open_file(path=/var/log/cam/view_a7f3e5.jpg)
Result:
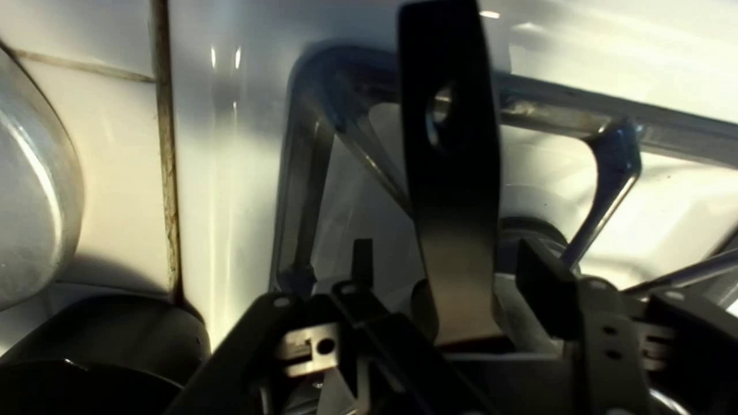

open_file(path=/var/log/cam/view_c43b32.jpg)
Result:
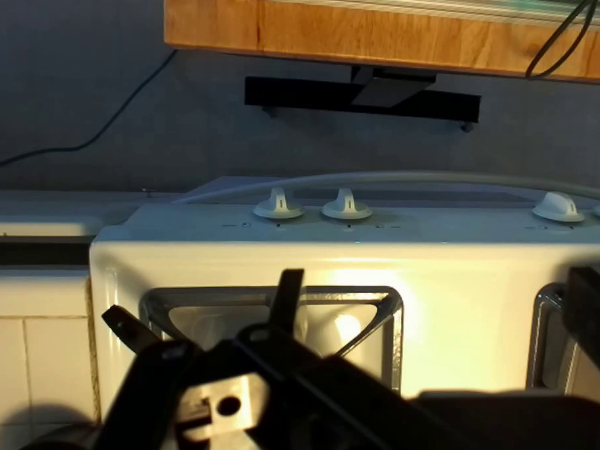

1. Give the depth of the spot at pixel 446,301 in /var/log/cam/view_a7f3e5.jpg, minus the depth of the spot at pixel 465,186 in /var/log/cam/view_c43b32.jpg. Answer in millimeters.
-537
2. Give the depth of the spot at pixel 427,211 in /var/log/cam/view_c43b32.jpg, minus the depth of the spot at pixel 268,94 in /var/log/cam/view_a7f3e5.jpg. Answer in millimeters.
415
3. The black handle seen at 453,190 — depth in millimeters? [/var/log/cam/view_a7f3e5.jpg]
113
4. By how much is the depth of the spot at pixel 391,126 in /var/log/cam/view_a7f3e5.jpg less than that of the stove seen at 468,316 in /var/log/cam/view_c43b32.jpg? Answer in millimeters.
319
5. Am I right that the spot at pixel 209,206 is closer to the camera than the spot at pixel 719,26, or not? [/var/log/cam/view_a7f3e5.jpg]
no
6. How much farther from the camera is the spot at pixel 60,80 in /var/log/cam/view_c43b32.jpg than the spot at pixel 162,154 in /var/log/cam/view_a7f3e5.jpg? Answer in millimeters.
1226
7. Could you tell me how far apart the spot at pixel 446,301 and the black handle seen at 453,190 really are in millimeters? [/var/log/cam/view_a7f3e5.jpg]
36
